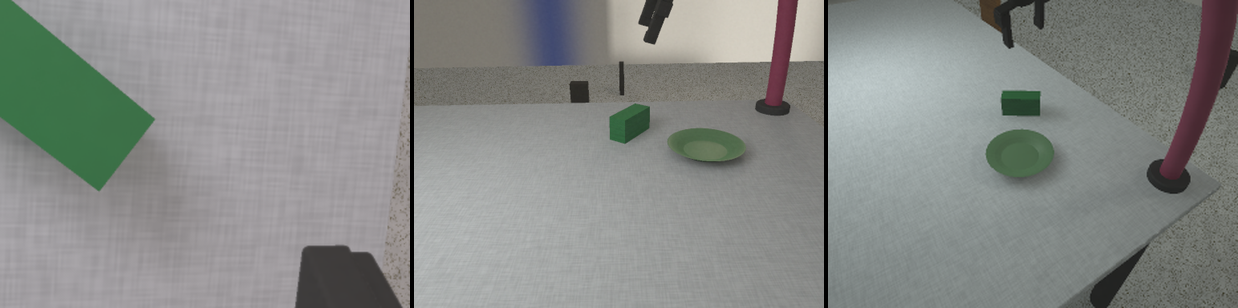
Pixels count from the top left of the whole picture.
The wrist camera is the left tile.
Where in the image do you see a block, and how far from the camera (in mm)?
(28,77), 278 mm

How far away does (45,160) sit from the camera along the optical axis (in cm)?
34.4

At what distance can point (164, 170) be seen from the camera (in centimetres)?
36.9

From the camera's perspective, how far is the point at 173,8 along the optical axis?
357 millimetres

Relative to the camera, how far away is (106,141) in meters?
0.295
